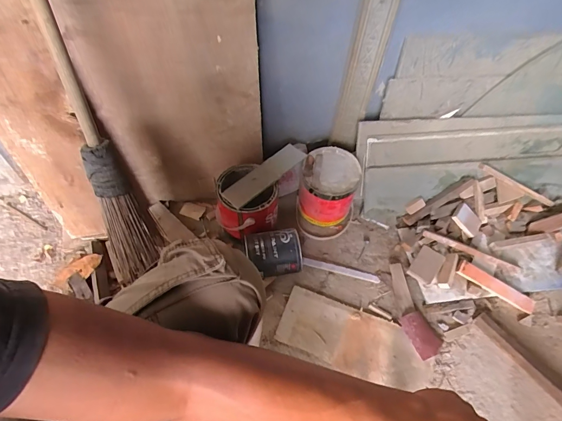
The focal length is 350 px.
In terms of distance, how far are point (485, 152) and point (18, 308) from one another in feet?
3.45

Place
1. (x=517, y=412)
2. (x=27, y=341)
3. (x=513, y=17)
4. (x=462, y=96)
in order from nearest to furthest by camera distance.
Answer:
1. (x=27, y=341)
2. (x=517, y=412)
3. (x=513, y=17)
4. (x=462, y=96)

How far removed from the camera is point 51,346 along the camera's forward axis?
0.21m

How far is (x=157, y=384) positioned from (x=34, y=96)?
0.66 meters

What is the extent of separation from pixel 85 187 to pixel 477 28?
0.98 meters

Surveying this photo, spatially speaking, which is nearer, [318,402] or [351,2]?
[318,402]

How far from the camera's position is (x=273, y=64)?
0.89 metres

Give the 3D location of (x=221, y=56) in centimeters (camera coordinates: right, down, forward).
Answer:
(-12.3, -31.7, 71.1)

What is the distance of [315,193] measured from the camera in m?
0.84

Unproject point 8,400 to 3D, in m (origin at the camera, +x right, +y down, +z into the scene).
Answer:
(-0.155, 0.109, 0.198)

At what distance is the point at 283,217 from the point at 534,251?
689 mm

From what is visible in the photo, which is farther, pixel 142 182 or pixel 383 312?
pixel 142 182

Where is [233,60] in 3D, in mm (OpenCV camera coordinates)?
(-98, -312, 721)

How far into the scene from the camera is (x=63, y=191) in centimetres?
81.1

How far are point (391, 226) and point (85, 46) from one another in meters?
0.82

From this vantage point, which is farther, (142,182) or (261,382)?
(142,182)

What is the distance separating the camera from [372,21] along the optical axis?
2.346 feet

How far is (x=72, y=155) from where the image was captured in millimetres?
752

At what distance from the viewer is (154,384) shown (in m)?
0.25

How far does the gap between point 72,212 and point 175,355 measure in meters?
0.75

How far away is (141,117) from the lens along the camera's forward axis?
2.558ft

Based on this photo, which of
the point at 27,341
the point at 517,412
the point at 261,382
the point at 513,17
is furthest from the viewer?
the point at 513,17

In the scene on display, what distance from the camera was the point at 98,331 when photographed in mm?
240
